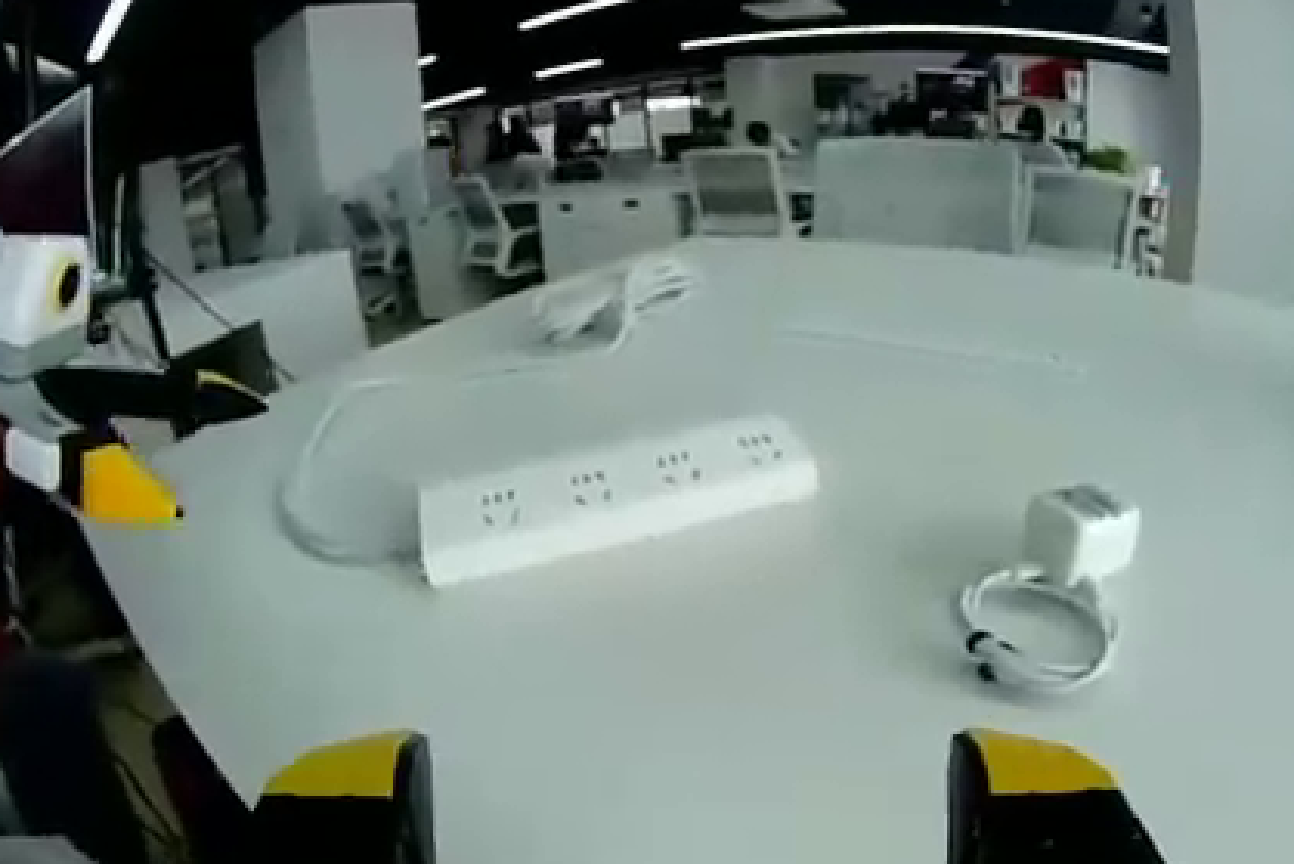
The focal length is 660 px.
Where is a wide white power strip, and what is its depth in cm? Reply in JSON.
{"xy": [543, 512], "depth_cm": 30.6}
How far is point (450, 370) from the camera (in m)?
0.600
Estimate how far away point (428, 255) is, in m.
3.483
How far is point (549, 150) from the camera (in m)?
4.717
